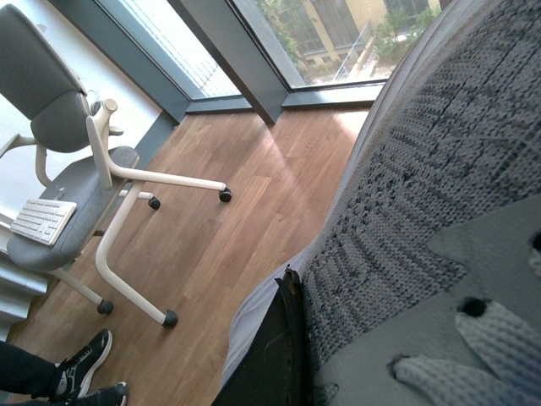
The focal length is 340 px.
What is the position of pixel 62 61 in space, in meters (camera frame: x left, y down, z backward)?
(0.558, -0.393, -0.895)

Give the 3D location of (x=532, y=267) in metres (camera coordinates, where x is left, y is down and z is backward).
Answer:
(-0.049, 0.011, -0.062)

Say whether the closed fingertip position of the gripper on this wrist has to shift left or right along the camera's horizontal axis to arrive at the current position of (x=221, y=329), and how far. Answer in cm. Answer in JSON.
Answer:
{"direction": "left", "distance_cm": 14.9}

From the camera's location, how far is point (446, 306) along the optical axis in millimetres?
66

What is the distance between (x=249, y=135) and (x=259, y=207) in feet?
1.56

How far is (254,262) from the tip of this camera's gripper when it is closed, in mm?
953

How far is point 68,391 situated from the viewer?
106.1cm

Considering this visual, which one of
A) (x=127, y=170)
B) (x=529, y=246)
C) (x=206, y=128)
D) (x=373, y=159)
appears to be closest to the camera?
(x=529, y=246)

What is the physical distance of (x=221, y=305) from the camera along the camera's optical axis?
3.314 feet

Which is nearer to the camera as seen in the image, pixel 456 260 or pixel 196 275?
pixel 456 260

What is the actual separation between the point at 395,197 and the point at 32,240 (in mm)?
1107

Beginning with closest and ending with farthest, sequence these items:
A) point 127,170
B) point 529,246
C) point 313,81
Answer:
point 529,246
point 127,170
point 313,81

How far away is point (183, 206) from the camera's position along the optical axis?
58.06 inches

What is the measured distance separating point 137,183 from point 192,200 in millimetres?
501

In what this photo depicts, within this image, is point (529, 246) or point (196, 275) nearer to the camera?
point (529, 246)

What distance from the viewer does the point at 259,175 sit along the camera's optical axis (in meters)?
1.31

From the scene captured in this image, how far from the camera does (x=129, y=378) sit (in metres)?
1.03

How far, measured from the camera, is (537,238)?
6.3 centimetres

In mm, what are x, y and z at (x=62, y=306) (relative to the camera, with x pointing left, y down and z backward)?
(950, 450, -1526)

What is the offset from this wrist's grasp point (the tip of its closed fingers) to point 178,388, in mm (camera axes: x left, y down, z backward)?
(260, 475, -819)

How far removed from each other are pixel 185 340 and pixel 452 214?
105.8cm

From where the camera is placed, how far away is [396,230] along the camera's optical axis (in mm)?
76

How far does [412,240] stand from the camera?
7.3 centimetres

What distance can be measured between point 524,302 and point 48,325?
1.83 m

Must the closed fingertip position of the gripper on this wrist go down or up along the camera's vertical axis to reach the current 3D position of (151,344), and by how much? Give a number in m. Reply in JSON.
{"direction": "down", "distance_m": 0.415}

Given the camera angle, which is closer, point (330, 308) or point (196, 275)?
point (330, 308)
